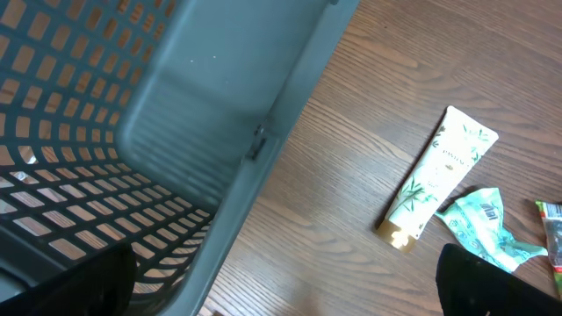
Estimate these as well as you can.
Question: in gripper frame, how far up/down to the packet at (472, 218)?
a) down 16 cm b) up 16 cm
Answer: a

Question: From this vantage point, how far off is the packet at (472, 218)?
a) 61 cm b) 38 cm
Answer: b

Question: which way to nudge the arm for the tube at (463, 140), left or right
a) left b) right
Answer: b

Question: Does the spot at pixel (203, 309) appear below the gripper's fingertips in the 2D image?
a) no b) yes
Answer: b

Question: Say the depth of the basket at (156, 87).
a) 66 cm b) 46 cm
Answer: b

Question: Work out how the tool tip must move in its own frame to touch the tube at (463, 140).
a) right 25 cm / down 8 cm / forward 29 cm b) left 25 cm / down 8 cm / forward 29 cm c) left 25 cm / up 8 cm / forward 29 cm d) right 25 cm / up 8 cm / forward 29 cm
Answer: a

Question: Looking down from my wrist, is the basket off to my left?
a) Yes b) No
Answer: a

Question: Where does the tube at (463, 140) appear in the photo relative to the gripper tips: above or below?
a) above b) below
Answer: a

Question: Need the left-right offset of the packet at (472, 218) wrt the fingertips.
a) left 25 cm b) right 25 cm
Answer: b

